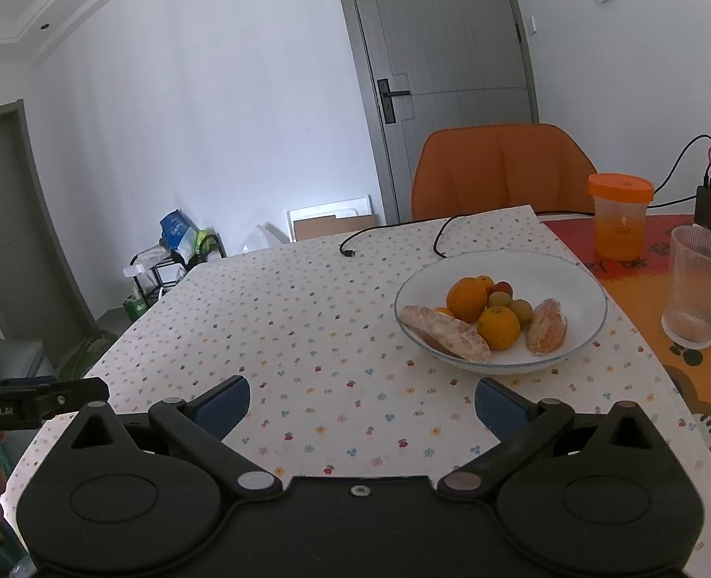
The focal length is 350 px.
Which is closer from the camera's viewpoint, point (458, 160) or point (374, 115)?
point (458, 160)

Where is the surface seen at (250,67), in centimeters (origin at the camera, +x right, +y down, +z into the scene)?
(-55.5, -117.0, 154.1)

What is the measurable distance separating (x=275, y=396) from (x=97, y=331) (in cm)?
273.4

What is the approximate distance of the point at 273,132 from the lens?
170.4 cm

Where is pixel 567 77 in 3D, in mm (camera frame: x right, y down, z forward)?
(864, -876, 1062)

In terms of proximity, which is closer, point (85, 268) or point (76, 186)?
point (76, 186)

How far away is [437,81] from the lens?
148.2cm

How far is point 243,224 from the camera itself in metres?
1.968

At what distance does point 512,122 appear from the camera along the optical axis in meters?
1.520

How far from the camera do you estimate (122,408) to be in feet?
1.060

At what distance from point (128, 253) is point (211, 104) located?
1226 millimetres

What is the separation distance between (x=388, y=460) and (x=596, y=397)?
16.8 cm

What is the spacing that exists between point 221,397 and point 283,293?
39.6 centimetres

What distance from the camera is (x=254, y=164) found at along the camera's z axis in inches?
70.61

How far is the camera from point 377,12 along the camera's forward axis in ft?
4.383

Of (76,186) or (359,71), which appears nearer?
(359,71)

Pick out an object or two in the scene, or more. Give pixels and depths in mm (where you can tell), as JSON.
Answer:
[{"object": "ribbed glass", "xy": [693, 290]}, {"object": "orange-lidded jar", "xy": [620, 217], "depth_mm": 361}, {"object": "floral tablecloth", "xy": [303, 342], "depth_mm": 379}, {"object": "white bowl", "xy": [582, 285], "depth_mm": 301}, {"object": "orange chair", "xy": [502, 167], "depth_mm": 763}]

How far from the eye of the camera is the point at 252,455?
0.805ft
